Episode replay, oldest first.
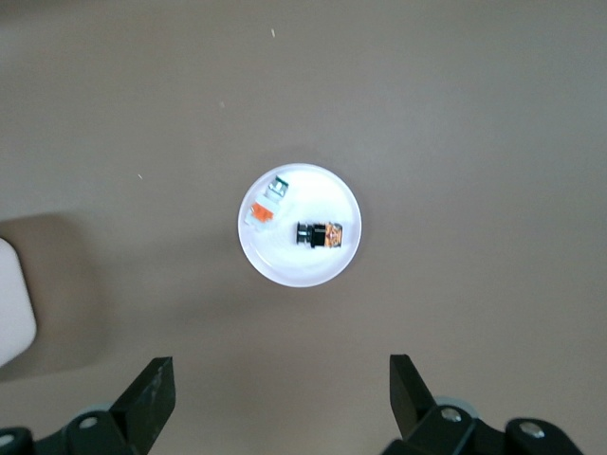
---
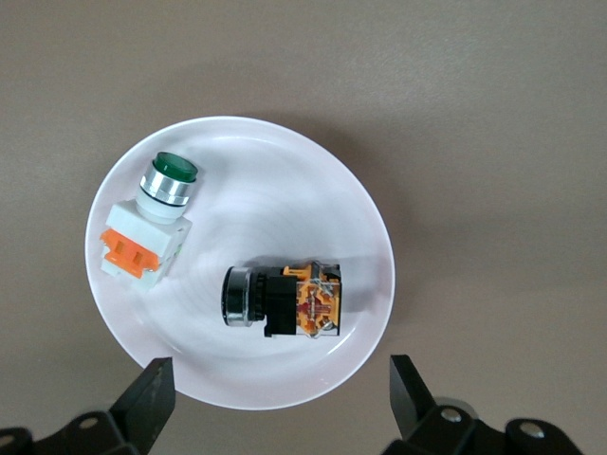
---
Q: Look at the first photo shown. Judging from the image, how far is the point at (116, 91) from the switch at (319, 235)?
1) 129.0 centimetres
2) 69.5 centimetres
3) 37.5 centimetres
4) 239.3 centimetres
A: 3
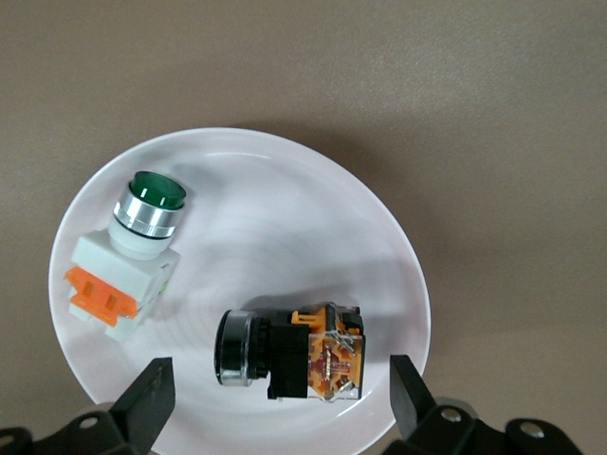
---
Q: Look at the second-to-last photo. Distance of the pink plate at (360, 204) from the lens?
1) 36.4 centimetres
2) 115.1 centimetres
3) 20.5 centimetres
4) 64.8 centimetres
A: 3
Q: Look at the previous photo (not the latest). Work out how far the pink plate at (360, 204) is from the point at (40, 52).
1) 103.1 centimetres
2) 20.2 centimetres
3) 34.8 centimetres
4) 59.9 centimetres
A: 2
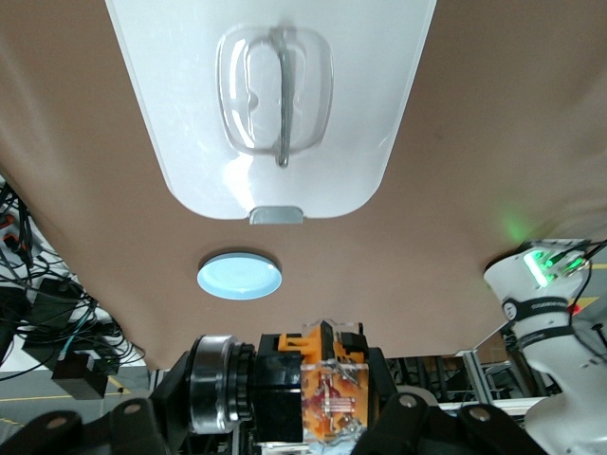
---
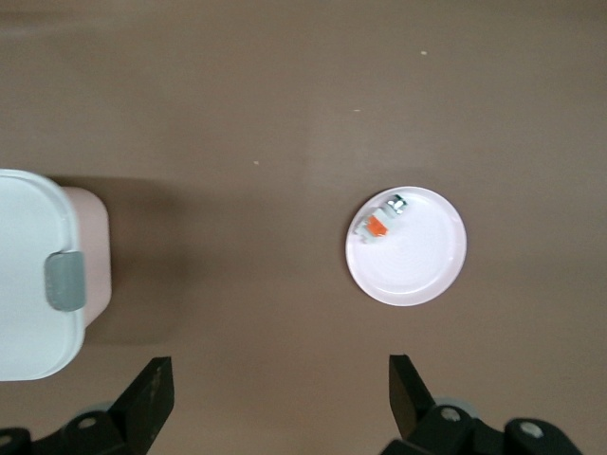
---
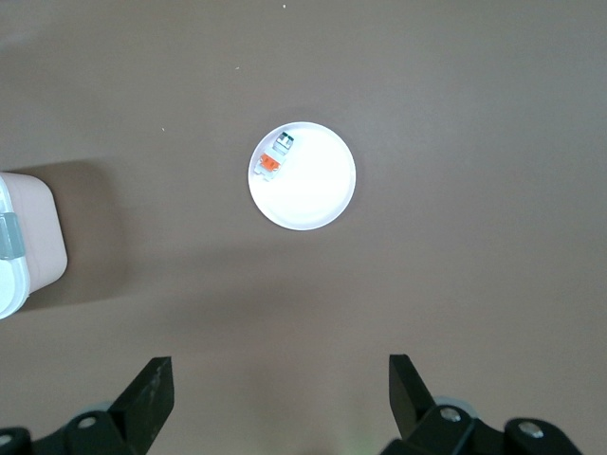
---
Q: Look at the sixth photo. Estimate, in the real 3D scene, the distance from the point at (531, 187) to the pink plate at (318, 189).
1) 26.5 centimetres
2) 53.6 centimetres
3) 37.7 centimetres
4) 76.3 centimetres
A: 3
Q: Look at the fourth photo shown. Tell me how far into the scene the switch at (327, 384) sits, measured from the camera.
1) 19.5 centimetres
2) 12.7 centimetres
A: 2
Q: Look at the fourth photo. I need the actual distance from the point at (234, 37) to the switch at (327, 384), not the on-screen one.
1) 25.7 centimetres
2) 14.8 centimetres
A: 1
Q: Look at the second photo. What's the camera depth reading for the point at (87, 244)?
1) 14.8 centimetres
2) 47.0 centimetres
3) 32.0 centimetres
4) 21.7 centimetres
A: 4
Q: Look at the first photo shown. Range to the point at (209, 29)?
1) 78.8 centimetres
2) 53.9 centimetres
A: 2
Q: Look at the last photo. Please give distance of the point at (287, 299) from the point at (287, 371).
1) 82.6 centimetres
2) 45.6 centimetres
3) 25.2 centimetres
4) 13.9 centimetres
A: 4
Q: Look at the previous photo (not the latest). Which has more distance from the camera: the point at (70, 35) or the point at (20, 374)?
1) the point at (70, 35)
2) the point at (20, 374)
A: 1
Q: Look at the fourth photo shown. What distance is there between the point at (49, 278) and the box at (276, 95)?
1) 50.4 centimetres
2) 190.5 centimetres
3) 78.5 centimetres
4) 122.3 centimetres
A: 3
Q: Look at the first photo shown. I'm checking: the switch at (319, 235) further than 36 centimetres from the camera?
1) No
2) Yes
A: 2
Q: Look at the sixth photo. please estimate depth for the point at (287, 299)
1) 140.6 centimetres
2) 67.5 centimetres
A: 2
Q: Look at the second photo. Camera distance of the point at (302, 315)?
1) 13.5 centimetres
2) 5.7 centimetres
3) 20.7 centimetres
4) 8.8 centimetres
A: 3
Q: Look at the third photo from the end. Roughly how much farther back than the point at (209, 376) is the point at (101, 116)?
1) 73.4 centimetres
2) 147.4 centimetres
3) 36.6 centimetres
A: 3
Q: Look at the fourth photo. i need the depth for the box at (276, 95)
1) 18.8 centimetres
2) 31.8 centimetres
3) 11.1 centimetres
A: 2
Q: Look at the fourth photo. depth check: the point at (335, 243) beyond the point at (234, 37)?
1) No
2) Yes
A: 2
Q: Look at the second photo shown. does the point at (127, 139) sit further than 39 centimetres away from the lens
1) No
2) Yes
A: 1
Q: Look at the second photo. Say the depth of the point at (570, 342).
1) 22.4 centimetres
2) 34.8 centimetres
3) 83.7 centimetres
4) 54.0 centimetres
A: 1
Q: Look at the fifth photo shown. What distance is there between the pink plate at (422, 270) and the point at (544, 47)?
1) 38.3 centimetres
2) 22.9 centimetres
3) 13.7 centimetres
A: 1
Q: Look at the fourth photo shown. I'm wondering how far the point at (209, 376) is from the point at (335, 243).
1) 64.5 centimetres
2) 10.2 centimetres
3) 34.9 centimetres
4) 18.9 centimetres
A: 1
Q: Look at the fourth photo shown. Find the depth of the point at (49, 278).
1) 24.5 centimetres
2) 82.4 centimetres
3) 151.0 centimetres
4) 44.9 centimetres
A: 2
